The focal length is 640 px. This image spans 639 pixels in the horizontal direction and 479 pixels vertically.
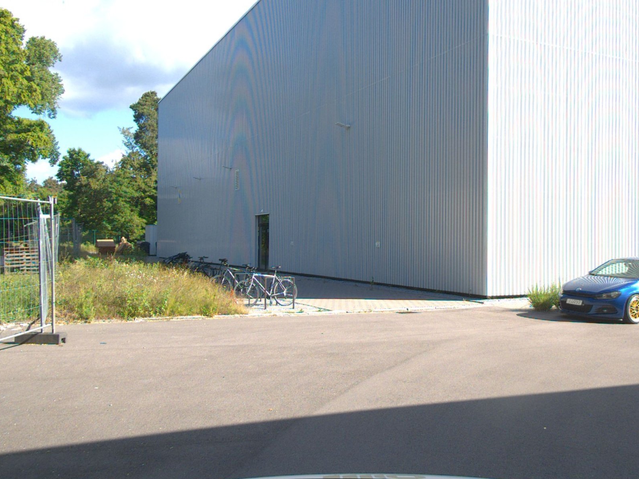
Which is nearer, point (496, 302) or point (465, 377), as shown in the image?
point (465, 377)

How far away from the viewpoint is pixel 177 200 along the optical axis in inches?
2165

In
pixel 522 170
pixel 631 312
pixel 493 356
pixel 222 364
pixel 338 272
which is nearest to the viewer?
pixel 222 364

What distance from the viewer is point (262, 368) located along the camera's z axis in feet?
25.4

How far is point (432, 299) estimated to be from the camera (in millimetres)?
18423

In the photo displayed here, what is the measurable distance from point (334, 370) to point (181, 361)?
1.97 meters

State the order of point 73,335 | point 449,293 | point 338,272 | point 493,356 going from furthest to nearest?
1. point 338,272
2. point 449,293
3. point 73,335
4. point 493,356

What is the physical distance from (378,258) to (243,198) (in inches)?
644

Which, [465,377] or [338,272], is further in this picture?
[338,272]

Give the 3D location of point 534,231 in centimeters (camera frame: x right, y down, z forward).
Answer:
(634, -21, 1879)

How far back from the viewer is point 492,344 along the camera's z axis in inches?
386

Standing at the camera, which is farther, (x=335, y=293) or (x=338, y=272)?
(x=338, y=272)

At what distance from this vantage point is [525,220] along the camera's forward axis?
18638mm

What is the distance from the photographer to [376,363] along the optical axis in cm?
811

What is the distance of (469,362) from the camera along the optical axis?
8.45m

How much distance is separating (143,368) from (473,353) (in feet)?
14.6

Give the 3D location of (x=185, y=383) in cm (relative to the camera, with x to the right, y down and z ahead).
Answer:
(-142, 146, 691)

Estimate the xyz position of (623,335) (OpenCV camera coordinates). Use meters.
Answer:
(5.67, 1.71, 11.88)

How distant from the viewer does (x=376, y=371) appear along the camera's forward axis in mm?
7699

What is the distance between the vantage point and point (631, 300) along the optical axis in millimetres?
13550

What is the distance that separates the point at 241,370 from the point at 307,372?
2.55 ft

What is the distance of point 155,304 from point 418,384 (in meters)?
8.07

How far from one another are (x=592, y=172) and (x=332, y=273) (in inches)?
450
